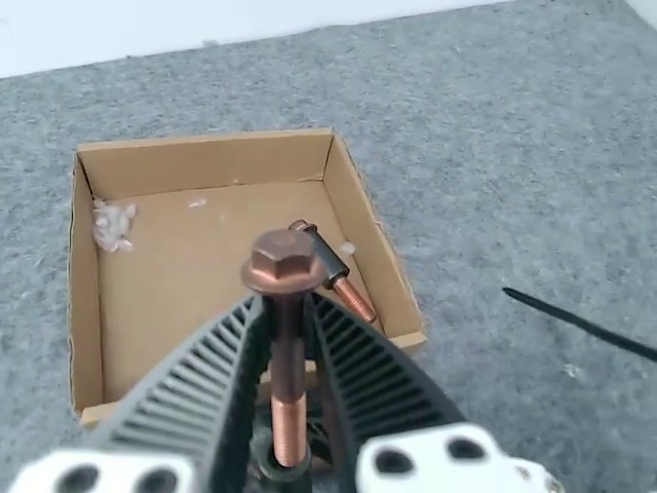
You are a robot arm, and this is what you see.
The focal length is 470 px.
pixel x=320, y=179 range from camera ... 30.5 cm.
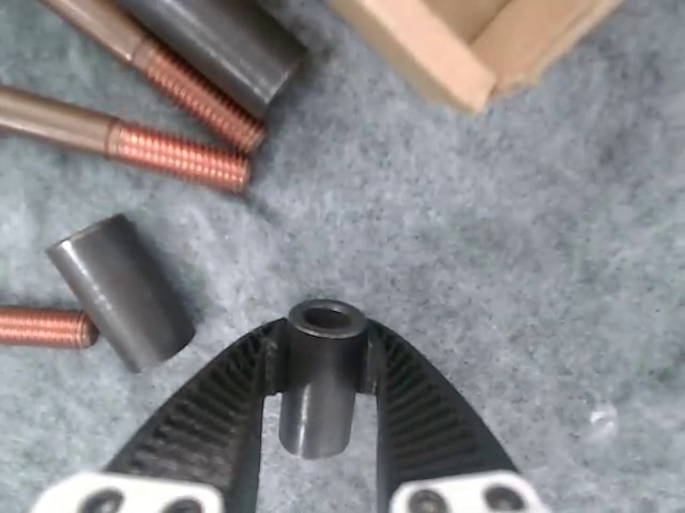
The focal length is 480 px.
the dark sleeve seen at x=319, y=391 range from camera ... 11.2 cm.
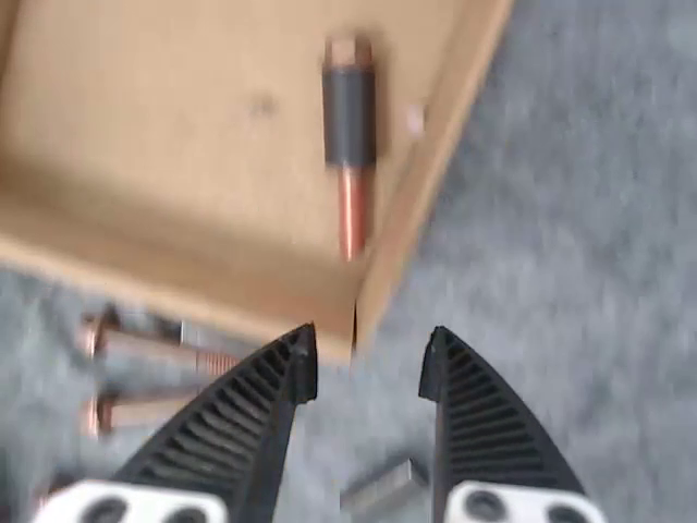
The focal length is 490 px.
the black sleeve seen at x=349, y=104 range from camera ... 17.3 cm.
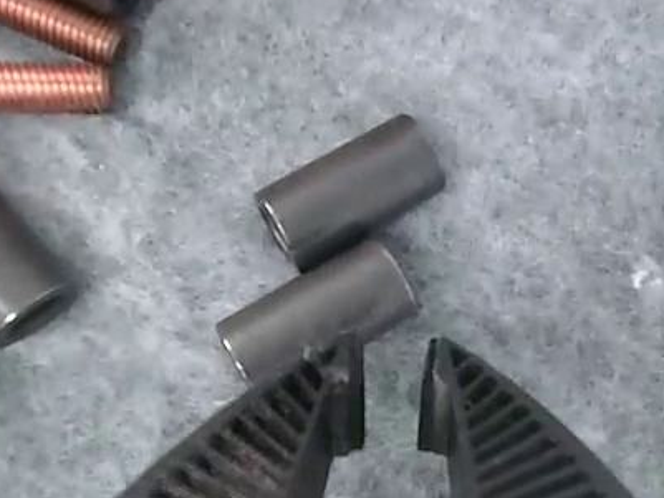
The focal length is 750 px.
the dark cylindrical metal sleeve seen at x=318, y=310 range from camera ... 14.1 cm.
